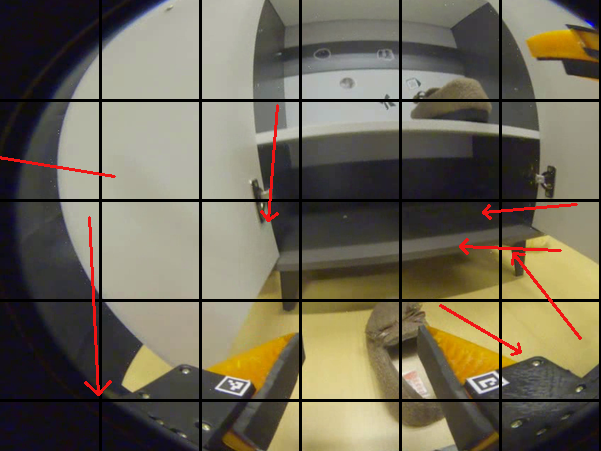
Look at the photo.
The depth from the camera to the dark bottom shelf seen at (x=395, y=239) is 349mm.
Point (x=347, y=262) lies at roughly 321mm from the camera.
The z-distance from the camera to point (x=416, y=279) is 416mm.
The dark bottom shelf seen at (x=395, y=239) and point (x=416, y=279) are 150mm apart.
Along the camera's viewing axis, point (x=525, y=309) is 227mm out.
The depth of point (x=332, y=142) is 518mm.
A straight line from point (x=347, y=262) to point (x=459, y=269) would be 300mm long.
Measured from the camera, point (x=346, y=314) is 367mm away.
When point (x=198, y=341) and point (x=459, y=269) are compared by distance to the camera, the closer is point (x=198, y=341).
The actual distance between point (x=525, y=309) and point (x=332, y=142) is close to 596mm.
